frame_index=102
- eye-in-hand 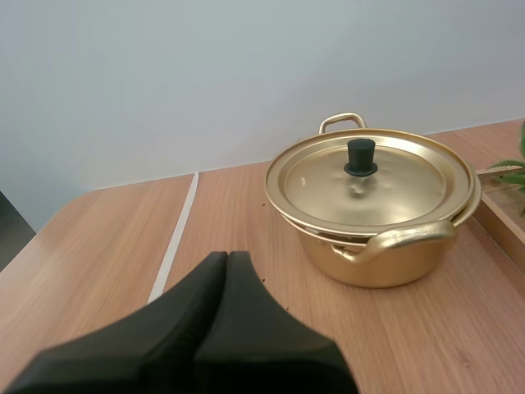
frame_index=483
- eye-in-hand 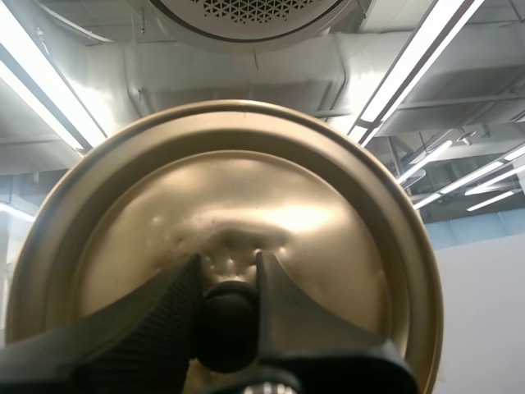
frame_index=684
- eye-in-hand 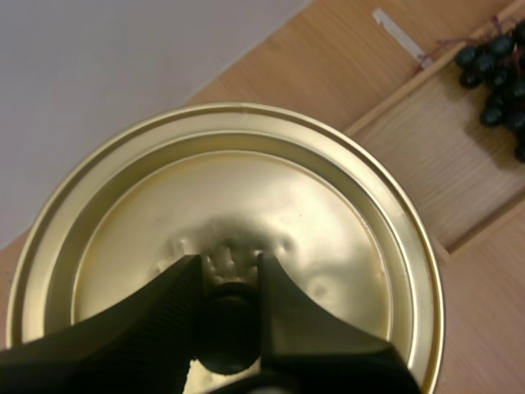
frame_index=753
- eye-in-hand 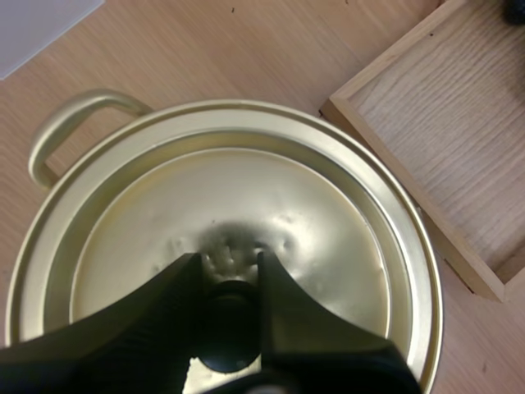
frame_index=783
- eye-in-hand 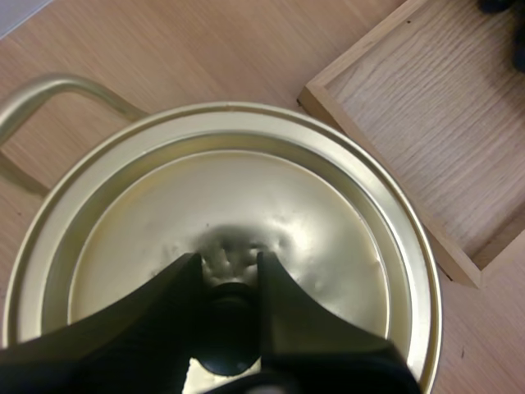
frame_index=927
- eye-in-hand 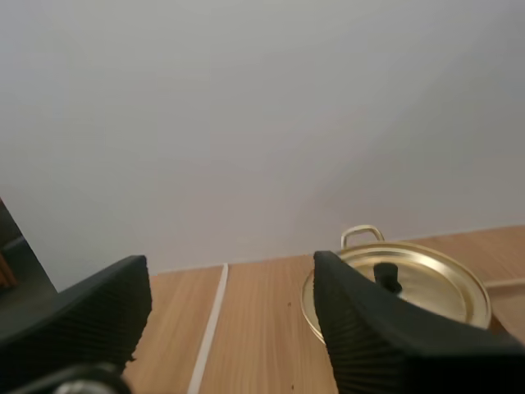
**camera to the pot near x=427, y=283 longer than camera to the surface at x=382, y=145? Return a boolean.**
false

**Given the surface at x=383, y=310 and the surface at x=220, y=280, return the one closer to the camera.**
the surface at x=383, y=310

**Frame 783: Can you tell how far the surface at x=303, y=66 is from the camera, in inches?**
approx. 8.2 inches

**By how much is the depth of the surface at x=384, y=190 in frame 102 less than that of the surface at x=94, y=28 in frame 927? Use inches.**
6.3 inches

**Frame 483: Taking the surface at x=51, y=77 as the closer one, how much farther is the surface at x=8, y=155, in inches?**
approx. 30.4 inches

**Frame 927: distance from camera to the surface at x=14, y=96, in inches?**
approx. 17.5 inches

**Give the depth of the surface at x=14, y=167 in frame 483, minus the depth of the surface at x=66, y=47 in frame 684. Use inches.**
79.2 inches

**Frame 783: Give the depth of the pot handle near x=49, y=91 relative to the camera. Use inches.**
approx. 4.3 inches

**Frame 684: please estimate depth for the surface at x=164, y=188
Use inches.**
approx. 5.5 inches

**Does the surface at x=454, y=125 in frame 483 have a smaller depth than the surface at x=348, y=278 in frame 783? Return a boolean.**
false

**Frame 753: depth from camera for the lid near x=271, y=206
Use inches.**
approx. 5.6 inches

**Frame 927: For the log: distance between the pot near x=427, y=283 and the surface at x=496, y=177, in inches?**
approx. 10.3 inches

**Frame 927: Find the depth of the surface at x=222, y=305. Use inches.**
approx. 17.8 inches

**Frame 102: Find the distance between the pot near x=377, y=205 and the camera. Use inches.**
approx. 9.4 inches

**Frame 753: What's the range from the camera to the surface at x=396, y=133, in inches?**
approx. 8.1 inches

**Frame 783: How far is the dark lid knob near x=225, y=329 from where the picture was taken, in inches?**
approx. 4.5 inches

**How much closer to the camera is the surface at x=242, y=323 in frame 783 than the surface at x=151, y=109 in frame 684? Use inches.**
9.2 inches

